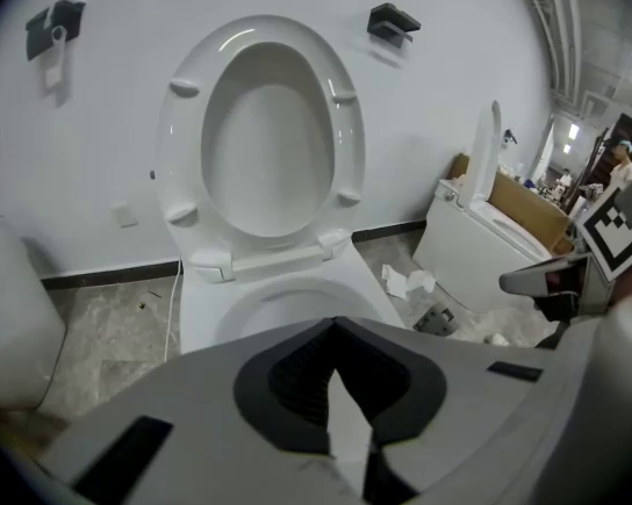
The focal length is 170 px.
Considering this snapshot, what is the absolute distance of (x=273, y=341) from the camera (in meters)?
0.083

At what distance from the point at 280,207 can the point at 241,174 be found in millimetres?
94

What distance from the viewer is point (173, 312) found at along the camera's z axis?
1.972 ft

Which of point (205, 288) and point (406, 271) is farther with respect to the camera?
point (406, 271)

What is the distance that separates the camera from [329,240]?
357mm

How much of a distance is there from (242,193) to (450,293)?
1.035 meters

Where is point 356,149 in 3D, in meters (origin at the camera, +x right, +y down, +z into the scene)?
(0.073, -0.190, 0.282)

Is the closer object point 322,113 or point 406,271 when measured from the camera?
point 322,113

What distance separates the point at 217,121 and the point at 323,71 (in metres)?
0.186

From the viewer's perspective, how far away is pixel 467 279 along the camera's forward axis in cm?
67.9

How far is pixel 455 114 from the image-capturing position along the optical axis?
24.47 inches

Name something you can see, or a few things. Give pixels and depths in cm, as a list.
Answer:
- bowl [280,301]: 40.6 cm

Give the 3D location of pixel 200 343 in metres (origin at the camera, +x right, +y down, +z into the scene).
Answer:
(-0.173, 0.139, 0.228)

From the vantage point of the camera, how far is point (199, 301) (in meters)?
0.277

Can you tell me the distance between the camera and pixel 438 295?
0.791m

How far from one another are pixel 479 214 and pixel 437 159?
1.538ft

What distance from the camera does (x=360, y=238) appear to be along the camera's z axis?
103.3 centimetres

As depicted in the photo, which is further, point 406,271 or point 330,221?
point 406,271
